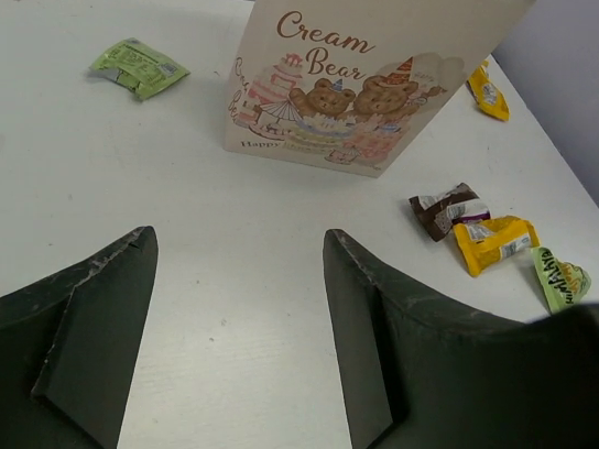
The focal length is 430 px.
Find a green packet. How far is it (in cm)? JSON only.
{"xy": [131, 63], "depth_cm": 51.0}
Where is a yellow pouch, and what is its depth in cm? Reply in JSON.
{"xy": [488, 242], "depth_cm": 52.7}
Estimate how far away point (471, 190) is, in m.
0.575
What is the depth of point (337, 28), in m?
0.379
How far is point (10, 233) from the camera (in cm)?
38.7
